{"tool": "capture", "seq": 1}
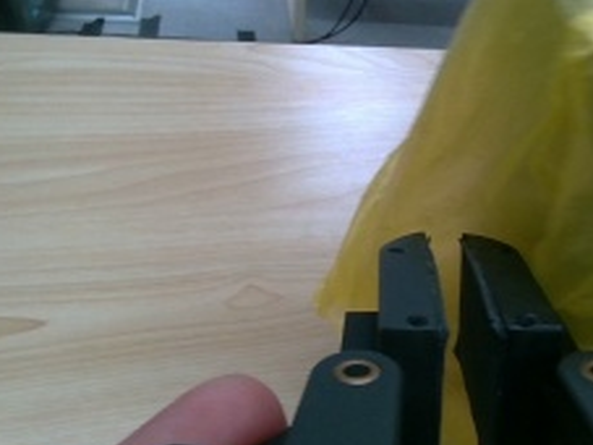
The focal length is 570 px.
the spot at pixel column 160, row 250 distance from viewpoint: 24.6 cm
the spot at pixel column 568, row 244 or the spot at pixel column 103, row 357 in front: the spot at pixel column 568, row 244
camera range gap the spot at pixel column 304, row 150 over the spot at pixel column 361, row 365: 22.5 cm
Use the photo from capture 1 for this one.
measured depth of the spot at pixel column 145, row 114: 30.9 cm
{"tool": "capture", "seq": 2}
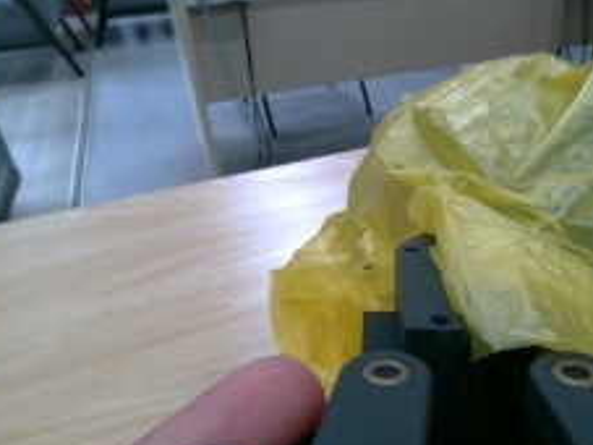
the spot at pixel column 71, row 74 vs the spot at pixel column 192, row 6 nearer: the spot at pixel column 192, row 6
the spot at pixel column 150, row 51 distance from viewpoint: 341.3 cm
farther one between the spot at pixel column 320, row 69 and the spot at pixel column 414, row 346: the spot at pixel column 320, row 69
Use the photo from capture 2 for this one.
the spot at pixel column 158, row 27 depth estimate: 381.8 cm
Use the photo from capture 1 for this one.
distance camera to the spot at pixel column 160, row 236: 25.2 cm
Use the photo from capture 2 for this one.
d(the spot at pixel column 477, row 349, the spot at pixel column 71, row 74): 335.2 cm
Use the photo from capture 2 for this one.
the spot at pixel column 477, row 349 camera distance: 7.8 cm
